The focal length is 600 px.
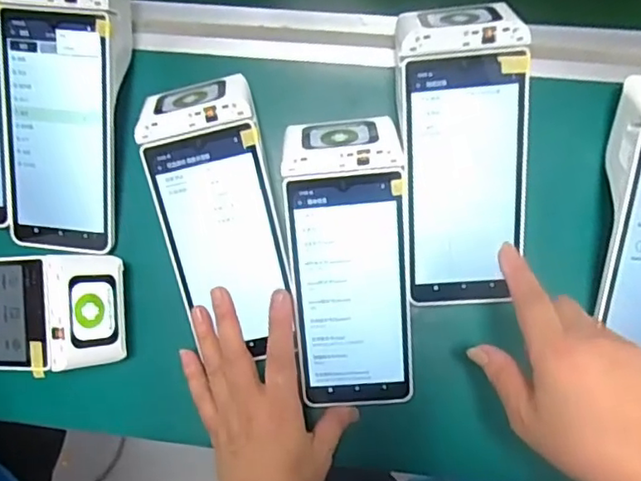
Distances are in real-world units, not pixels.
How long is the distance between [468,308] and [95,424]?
0.302 meters

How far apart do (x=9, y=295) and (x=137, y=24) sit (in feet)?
0.712

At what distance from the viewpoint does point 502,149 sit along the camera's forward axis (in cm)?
41.5

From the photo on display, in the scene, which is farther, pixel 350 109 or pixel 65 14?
pixel 350 109

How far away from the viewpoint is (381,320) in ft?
1.396

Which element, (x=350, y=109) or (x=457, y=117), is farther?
(x=350, y=109)

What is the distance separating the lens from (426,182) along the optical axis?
0.422 m

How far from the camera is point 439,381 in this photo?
450 mm

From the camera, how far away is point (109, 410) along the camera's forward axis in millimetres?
460

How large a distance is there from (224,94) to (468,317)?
23.5 centimetres

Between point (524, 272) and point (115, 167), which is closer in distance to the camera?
point (524, 272)

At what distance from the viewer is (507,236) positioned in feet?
1.404

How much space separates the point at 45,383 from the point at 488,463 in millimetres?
343

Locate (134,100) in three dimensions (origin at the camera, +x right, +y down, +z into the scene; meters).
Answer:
(-0.136, -0.101, 0.440)

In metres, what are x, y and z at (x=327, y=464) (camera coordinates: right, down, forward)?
(0.005, 0.153, 0.403)

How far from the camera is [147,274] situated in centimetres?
46.6

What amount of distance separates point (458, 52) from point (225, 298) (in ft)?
0.718

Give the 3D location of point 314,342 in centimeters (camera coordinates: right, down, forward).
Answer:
(-0.4, 7.4, 42.9)

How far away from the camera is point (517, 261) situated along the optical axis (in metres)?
0.388

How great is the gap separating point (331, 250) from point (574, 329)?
15.7cm

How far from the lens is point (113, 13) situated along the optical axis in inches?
15.90
